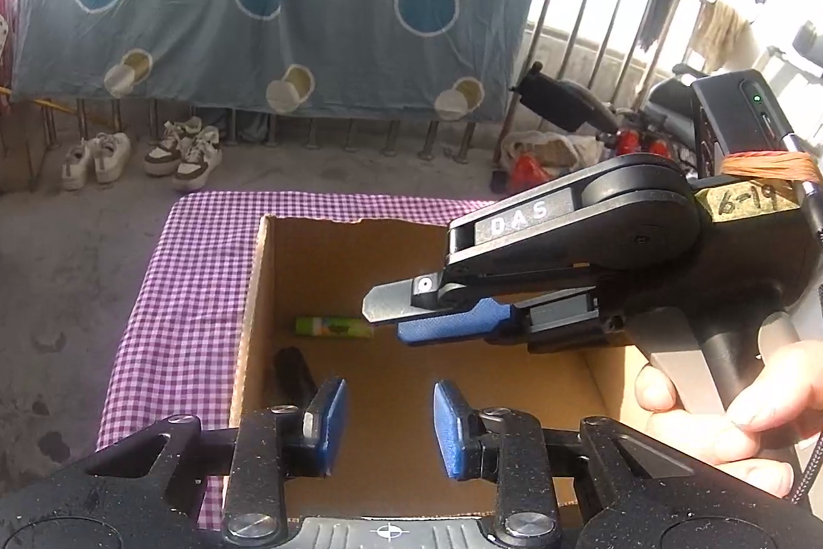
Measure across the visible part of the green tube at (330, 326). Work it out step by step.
Actual size ≈ 6.1 cm
Endpoints: (294, 326), (372, 328)
Size in the image = sqrt((372 - 294)^2 + (328 - 326)^2) = 78 px
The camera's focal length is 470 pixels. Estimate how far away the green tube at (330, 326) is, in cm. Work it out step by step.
Distance = focal length * actual size / size in the image = 470 * 6.1 / 78 = 36.8 cm
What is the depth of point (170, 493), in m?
0.070
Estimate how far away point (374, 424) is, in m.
0.318
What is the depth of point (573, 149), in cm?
141.9
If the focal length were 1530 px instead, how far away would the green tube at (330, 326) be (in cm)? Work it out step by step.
Distance = focal length * actual size / size in the image = 1530 * 6.1 / 78 = 119.7 cm
